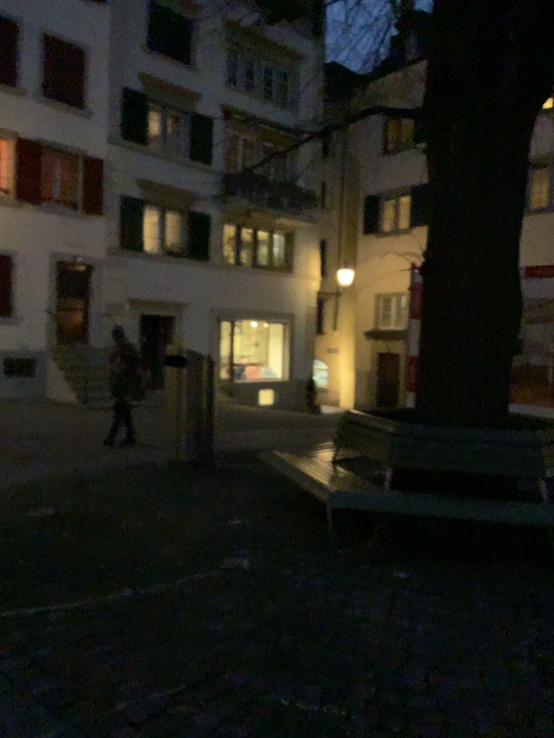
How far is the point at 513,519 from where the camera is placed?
3420mm

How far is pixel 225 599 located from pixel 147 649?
0.58 metres

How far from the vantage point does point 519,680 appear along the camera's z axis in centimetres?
226

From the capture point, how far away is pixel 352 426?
4359 mm

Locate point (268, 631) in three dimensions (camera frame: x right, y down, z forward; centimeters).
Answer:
(-3, 112, 256)

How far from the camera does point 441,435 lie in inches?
149

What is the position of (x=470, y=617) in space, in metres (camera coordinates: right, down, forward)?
(0.86, 1.13, 2.74)

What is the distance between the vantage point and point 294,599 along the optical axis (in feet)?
9.47

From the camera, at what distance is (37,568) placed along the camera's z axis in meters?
3.13

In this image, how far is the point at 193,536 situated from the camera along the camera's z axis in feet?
12.3

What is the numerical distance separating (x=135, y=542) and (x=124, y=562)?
1.08 ft

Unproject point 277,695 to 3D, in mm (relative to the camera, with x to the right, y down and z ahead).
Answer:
(4, 1124, 2086)

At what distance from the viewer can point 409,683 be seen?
2195mm

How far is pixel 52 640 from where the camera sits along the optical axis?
7.77ft
